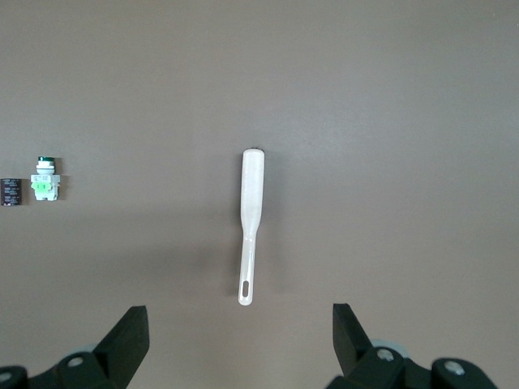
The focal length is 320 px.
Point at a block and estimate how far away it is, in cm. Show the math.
Position in the image: (9, 190)
Endpoints: (10, 178), (10, 206)
Size in pixels = 206 - 178 = 28 px
True size ~ 5.4 cm
Depth = focal length * true size / size in pixels = 320 * 5.4 / 28 = 61.7 cm
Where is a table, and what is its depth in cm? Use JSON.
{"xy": [240, 336], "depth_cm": 65.6}
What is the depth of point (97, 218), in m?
0.638
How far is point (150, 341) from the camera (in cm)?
65.7
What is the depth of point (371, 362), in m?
0.101
